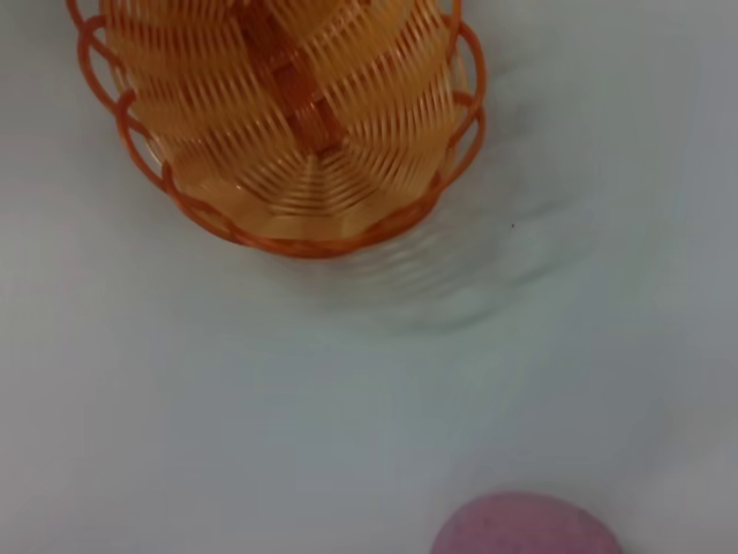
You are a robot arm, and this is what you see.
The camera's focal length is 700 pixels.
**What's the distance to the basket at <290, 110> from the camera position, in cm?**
27 cm

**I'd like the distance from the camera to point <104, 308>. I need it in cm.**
26 cm

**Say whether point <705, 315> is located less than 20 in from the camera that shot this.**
yes

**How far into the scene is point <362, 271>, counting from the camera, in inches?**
10 in

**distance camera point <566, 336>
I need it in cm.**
25 cm

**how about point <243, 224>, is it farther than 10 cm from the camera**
yes

